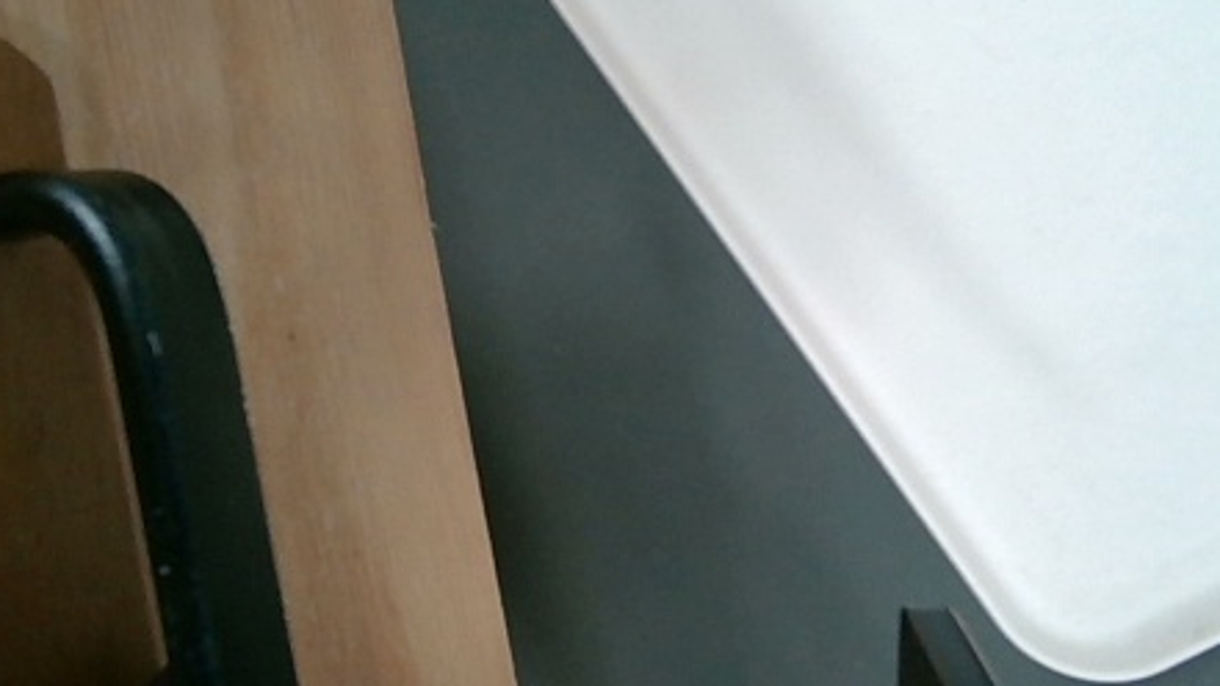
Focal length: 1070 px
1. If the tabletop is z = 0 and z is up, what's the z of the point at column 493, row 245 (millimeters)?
0 millimetres
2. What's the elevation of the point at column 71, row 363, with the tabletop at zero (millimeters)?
258 millimetres
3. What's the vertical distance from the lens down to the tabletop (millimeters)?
358 millimetres
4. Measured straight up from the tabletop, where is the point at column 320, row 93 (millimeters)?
188 millimetres
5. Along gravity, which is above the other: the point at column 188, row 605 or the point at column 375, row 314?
The point at column 188, row 605
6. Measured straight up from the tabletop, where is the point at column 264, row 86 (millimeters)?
201 millimetres
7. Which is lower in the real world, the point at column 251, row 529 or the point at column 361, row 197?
The point at column 361, row 197
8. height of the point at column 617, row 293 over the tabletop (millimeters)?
0 millimetres
